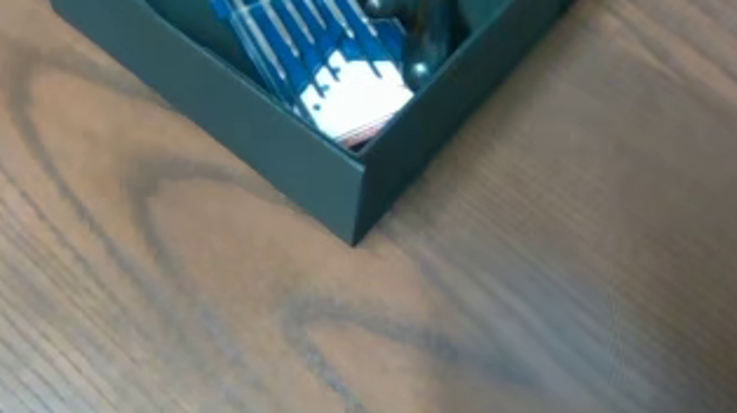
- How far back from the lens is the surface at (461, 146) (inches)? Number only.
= 14.9
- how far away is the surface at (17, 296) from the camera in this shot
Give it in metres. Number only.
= 0.323
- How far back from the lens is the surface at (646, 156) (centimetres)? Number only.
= 38.5
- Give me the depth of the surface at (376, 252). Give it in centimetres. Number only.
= 34.9
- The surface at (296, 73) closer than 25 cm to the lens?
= No
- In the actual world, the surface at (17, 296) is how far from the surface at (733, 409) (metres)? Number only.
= 0.311
